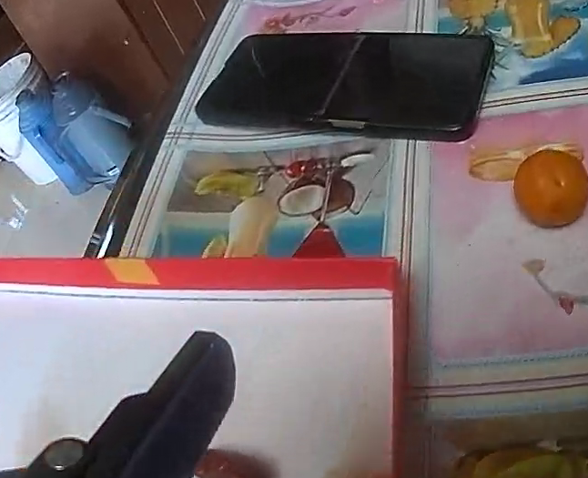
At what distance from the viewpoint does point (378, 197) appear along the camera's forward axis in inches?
10.35

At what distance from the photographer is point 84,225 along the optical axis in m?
1.643

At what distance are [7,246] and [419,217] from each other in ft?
6.094

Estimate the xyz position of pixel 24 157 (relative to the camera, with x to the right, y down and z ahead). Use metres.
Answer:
(-0.936, -0.239, 1.737)

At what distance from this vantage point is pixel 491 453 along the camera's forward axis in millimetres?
178

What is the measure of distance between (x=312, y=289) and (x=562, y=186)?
109 millimetres

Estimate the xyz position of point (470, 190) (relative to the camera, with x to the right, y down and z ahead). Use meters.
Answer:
(0.079, -0.022, 0.243)

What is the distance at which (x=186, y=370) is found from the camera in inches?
4.09

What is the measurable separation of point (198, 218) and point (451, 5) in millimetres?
207

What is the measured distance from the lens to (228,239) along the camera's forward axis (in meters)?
0.284

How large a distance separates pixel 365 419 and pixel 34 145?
1663 millimetres

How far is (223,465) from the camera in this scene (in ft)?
0.638

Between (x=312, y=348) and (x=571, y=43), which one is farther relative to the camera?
(x=571, y=43)

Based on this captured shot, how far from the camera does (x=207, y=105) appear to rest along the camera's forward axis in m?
0.331

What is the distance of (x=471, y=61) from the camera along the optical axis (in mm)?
278

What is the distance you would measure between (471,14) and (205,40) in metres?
0.195

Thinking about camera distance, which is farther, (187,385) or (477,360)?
(477,360)

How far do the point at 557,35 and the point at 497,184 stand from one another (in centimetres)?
11.4

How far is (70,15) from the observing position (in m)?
1.385

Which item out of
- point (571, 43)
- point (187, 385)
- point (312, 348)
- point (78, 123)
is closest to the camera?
point (187, 385)

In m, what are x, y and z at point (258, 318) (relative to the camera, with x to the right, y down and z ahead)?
(-0.016, 0.034, 0.239)

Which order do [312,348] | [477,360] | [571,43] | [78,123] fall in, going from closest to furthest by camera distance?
1. [477,360]
2. [312,348]
3. [571,43]
4. [78,123]

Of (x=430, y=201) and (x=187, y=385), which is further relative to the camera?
(x=430, y=201)
